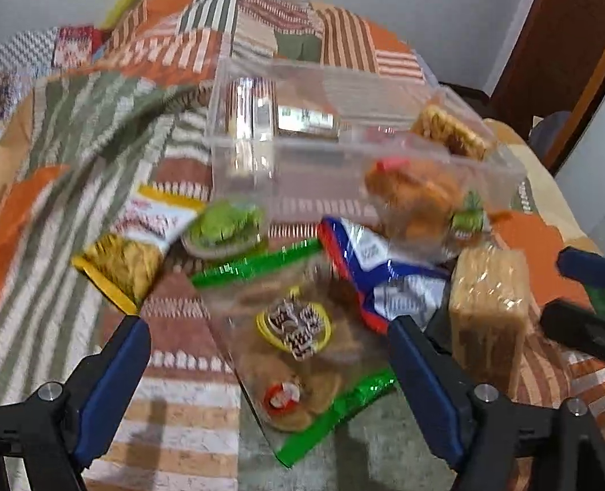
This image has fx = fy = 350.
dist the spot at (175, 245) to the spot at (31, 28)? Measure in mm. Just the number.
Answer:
1600
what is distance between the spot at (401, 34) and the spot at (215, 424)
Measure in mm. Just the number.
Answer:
2042
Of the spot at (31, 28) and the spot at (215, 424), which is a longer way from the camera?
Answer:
spot at (31, 28)
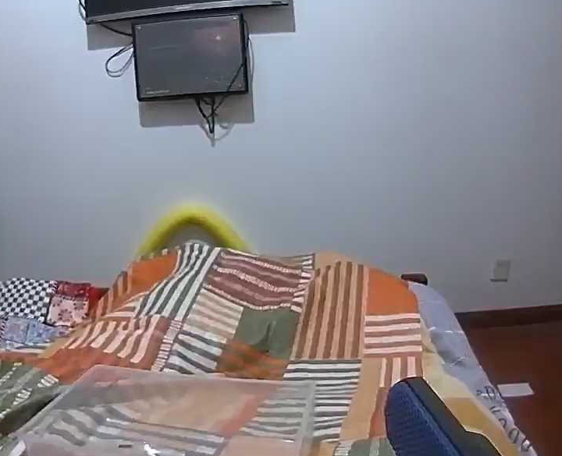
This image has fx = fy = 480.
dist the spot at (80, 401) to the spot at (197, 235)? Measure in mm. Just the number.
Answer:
1333
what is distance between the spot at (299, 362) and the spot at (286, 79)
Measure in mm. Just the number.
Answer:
1161
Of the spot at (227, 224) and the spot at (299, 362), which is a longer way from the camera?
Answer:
spot at (227, 224)
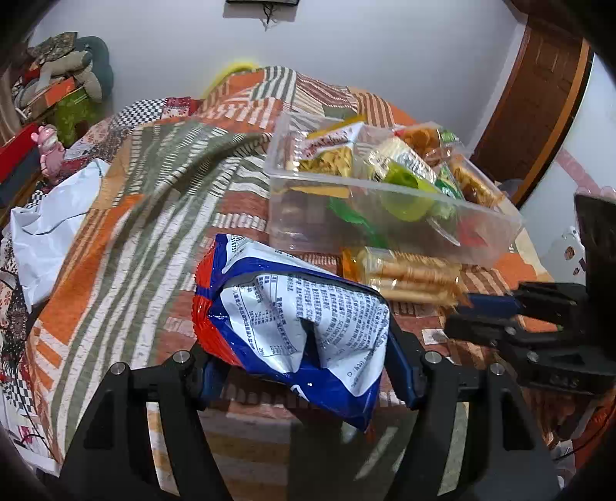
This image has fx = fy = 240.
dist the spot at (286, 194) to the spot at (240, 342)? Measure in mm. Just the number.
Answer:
101
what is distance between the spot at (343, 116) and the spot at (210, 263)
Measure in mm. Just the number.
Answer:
584
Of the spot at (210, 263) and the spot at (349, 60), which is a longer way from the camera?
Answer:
spot at (349, 60)
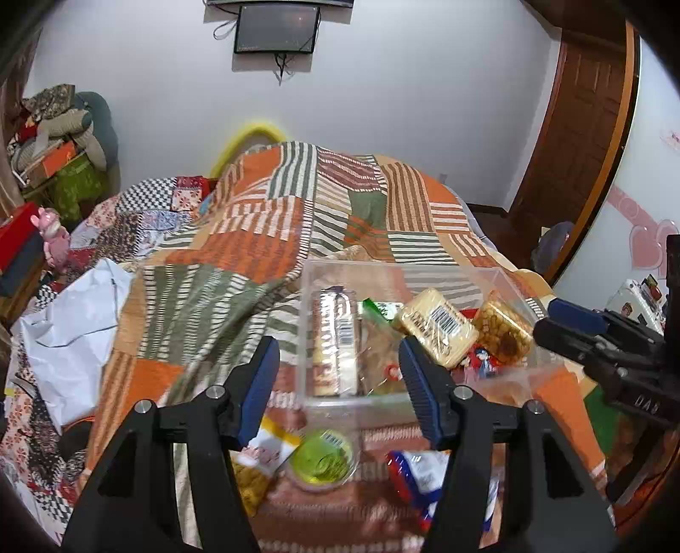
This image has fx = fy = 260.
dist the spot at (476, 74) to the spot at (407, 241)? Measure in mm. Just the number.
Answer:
1592
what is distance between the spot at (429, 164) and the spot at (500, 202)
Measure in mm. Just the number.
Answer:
977
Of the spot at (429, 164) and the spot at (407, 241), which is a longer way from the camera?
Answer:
spot at (429, 164)
